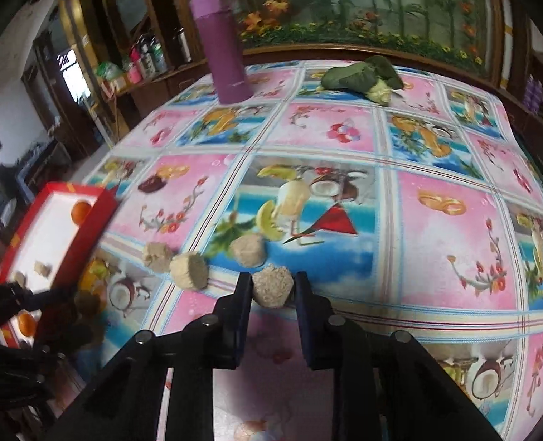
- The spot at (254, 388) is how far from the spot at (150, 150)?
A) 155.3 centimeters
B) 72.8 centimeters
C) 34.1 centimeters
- C
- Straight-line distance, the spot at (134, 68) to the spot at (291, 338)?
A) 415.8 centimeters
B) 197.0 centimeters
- B
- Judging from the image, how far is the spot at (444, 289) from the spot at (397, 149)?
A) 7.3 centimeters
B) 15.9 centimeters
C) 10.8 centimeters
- B
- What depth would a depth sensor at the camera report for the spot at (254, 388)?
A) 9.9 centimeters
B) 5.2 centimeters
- A
